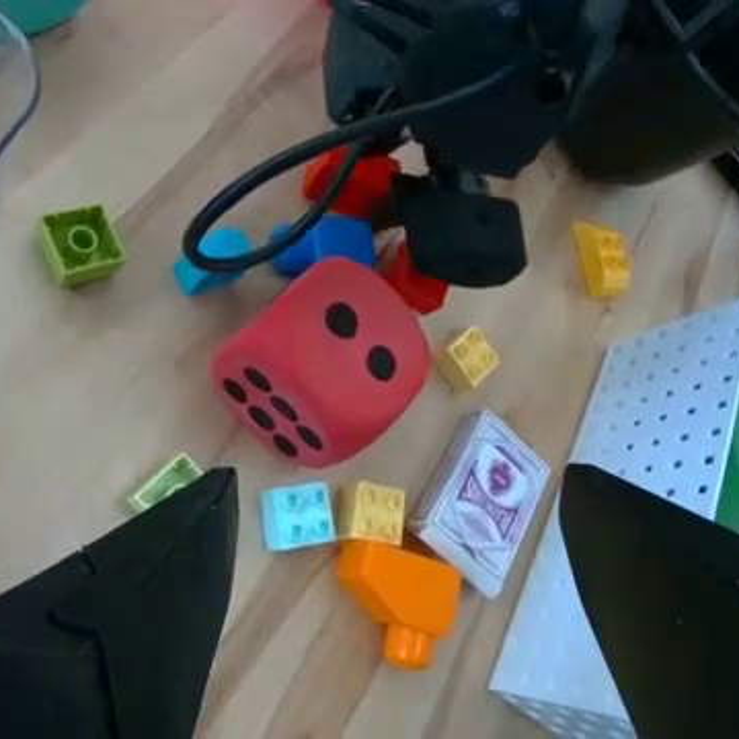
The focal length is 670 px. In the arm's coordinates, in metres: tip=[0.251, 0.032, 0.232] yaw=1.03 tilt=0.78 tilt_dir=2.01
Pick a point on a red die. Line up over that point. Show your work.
Red die: at (323, 368)
Going straight down, the gripper lands at: (118, 541)
Offset right in the image: about 0.069 m
Offset up in the image: about 0.075 m
Image right, in the arm's axes = (cos(yaw), sin(yaw)) = (cos(1.03), sin(1.03)) = (0.515, 0.857)
Image up, in the arm's axes = (-sin(yaw), cos(yaw)) = (-0.857, 0.515)
Move = offset right * image right + offset up * image up = 0.069 * (0.515, 0.857) + 0.075 * (-0.857, 0.515) = (-0.029, 0.098) m
Target = tip + move = (0.251, 0.032) + (-0.029, 0.098) = (0.222, 0.130) m
Distance to move = sqrt((-0.029)^2 + 0.098^2) = 0.102 m
Already lined up (within 0.02 m)? 0.102 >= 0.02, so no
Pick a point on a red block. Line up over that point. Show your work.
Red block: at (368, 191)
Going straight down, the gripper lands at: (118, 541)
Offset right in the image: about 0.125 m
Offset up in the image: about 0.210 m
Image right, in the arm's axes = (cos(yaw), sin(yaw)) = (cos(1.03), sin(1.03)) = (0.515, 0.857)
Image up, in the arm's axes = (-sin(yaw), cos(yaw)) = (-0.857, 0.515)
Move = offset right * image right + offset up * image up = 0.125 * (0.515, 0.857) + 0.210 * (-0.857, 0.515) = (-0.116, 0.215) m
Target = tip + move = (0.251, 0.032) + (-0.116, 0.215) = (0.135, 0.247) m
Distance to move = sqrt((-0.116)^2 + 0.215^2) = 0.244 m
Already lined up (within 0.02 m)? 0.244 >= 0.02, so no
